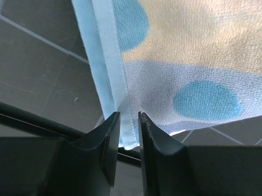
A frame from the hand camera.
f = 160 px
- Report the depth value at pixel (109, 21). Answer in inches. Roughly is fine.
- Pixel (109, 21) sits about 5 inches away.
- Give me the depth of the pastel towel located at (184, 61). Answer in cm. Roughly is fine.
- The depth is 12 centimetres.
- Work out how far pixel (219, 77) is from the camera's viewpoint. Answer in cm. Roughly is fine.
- Looks like 11 centimetres.
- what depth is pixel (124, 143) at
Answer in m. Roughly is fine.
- I'd estimate 0.17 metres.
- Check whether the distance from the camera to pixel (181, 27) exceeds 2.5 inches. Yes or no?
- Yes
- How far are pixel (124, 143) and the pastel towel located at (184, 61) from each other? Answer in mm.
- It comes to 105 millimetres.
